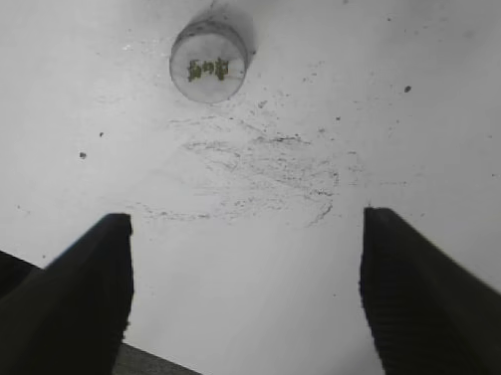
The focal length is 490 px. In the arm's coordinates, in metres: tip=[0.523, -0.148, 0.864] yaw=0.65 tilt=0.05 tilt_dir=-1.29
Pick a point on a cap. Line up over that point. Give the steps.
Cap: pixel (208, 64)
Where the gripper would land: (250, 106)
Offset right in the image ≈ -0.016 m
Offset up in the image ≈ 0.022 m
Image right, in the arm's axes = (cos(yaw), sin(yaw)) = (cos(0.65), sin(0.65)) = (0.796, 0.605)
Image up, in the arm's axes = (-sin(yaw), cos(yaw)) = (-0.605, 0.796)
Move = offset right * image right + offset up * image up = -0.016 * (0.796, 0.605) + 0.022 * (-0.605, 0.796) = (-0.026, 0.008) m
Goal = tip + move = (0.523, -0.148) + (-0.026, 0.008) = (0.497, -0.140) m
Distance to move = sqrt((-0.026)^2 + 0.008^2) = 0.027 m
Lined up to begin with (within 0.02 m)? 0.027 >= 0.02, so no
